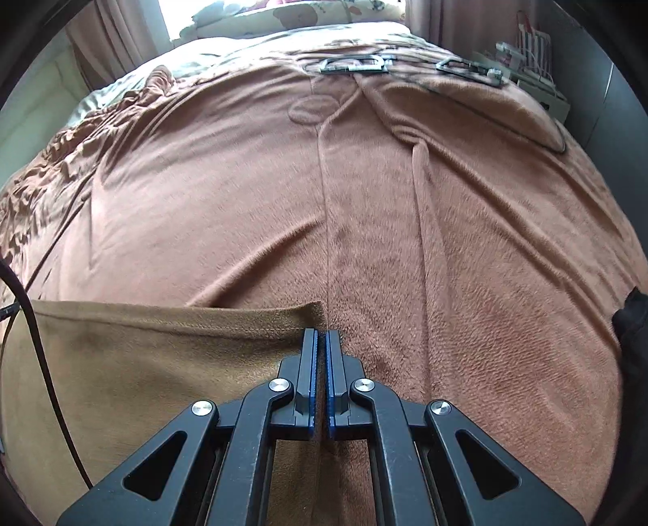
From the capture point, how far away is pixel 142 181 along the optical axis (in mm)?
222

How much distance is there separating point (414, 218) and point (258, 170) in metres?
0.125

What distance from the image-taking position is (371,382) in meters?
0.082

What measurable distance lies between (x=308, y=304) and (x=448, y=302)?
7.4cm

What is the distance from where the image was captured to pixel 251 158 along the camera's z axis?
20.0cm

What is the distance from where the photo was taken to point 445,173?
16.2 cm

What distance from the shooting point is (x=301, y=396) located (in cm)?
7.8

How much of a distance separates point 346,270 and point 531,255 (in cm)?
12.0

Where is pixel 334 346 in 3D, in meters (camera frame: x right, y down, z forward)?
(0.007, 0.030, 0.106)

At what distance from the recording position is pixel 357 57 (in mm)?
266

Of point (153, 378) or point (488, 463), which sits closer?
point (488, 463)

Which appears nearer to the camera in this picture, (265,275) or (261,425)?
(261,425)

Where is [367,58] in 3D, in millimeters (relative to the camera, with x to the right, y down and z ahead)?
(68, -305, 259)

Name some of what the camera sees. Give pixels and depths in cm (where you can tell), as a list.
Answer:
- blanket (364, 202): 16.1 cm
- dark garment (632, 323)

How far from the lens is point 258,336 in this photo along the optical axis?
12.7cm

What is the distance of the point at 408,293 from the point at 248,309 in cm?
8.7

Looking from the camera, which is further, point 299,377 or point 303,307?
point 303,307

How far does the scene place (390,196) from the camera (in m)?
0.160
